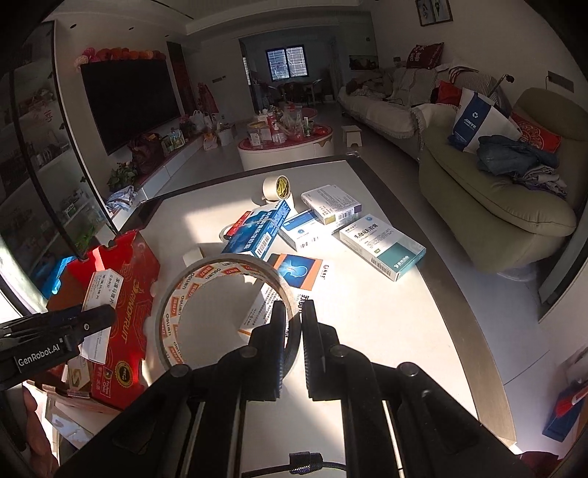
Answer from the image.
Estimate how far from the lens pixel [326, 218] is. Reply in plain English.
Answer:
In camera coordinates, pixel [326, 218] has a depth of 34.3 cm.
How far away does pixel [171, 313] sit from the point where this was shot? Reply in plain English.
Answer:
The camera is separated from pixel [171, 313] by 13.4 cm.
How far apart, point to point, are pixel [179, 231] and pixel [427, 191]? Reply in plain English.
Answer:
Between pixel [179, 231] and pixel [427, 191], the distance is 122.7 cm.
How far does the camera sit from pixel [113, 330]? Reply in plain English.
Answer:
The picture puts pixel [113, 330] at a depth of 20.0 cm.
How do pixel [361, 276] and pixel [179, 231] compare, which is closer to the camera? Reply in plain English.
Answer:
From the camera's viewpoint, the closer of pixel [361, 276] and pixel [179, 231] is pixel [361, 276].
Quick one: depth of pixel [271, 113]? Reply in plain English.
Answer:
Pixel [271, 113] sits 156.9 cm from the camera.
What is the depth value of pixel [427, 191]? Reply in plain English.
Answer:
Along the camera's viewing axis, pixel [427, 191] is 107.3 cm out.
